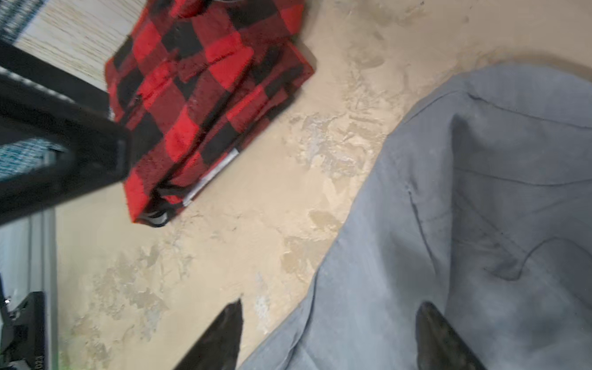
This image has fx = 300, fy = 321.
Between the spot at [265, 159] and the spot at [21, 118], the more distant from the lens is the spot at [265, 159].
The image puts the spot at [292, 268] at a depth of twenty-three centimetres.
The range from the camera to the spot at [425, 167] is thirteen centimetres.
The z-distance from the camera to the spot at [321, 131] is twenty-four centimetres.
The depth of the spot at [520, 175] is fifteen centimetres.
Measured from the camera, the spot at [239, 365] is twenty-three centimetres away.
